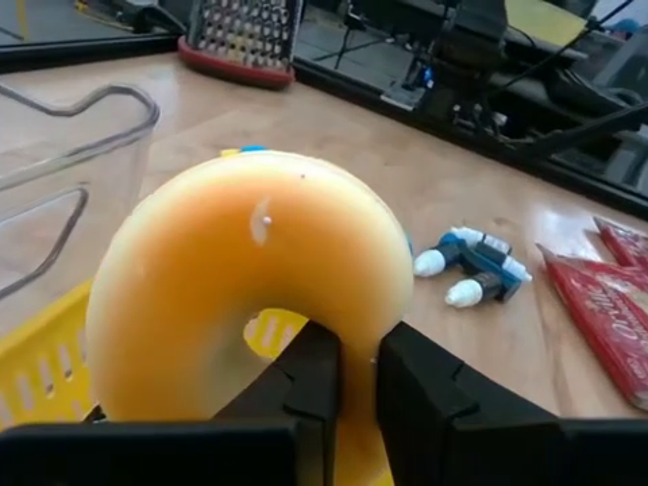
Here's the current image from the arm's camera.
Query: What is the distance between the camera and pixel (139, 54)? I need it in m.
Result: 0.534
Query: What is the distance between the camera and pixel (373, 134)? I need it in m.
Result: 0.558
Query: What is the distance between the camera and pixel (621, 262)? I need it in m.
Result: 0.440
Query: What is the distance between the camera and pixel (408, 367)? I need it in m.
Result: 0.074
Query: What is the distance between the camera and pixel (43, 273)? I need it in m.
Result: 0.208
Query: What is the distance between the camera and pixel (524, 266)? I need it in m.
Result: 0.376
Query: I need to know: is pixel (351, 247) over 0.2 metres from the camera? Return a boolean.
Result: False
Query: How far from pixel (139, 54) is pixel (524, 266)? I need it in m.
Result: 0.498
